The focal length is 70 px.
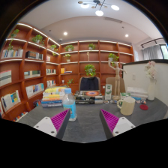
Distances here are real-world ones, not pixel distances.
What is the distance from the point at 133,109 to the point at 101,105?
9.88 inches

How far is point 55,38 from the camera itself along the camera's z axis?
202.0 cm

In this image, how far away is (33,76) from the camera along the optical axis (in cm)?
136.9

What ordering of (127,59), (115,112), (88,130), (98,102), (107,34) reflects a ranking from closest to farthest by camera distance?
(88,130) < (115,112) < (98,102) < (107,34) < (127,59)

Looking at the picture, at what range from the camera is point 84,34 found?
1.908m

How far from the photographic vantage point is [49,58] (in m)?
2.019

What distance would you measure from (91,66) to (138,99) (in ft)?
6.785

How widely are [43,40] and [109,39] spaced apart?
247.7 cm

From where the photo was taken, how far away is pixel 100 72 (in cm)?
234.3

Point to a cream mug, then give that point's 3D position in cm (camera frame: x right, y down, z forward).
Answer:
(127, 105), at (23.6, 11.8, 28.3)

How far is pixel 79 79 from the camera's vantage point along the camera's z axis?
8.602 ft

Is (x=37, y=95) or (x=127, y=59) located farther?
(x=127, y=59)

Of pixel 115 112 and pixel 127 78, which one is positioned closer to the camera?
pixel 115 112

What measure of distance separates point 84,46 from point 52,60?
4.688 ft

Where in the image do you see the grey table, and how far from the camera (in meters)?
(88, 112), 0.370 meters

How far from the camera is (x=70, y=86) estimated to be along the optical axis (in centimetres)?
265.8

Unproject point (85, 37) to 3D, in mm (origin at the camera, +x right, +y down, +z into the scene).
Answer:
(59, -1866, 2194)

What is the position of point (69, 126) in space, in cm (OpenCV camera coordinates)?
(-7.0, 19.9, 25.1)

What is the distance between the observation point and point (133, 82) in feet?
2.910

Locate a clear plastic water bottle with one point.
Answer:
(70,106)
